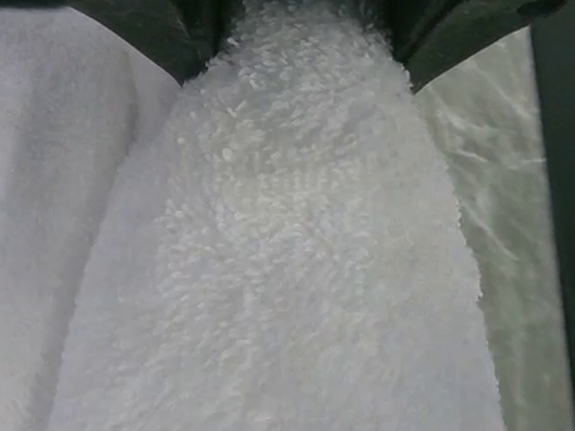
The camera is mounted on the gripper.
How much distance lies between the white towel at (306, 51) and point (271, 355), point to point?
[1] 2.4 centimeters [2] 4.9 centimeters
[2] 4.9 centimeters
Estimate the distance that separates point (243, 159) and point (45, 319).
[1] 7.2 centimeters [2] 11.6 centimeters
[1] 7.2 centimeters
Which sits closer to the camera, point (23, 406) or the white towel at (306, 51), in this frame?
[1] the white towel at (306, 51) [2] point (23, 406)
[1] the white towel at (306, 51)
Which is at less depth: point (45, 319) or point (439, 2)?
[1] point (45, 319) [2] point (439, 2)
[2] point (439, 2)
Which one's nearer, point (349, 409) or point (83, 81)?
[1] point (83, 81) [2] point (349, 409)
[2] point (349, 409)
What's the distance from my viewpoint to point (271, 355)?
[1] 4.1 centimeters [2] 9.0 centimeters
[2] 9.0 centimeters
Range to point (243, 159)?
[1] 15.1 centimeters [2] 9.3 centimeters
[2] 9.3 centimeters
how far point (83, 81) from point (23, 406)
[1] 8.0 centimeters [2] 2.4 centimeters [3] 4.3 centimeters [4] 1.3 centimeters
[1] 8.0 centimeters
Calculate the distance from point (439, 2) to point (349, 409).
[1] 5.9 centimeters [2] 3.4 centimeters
[1] 5.9 centimeters
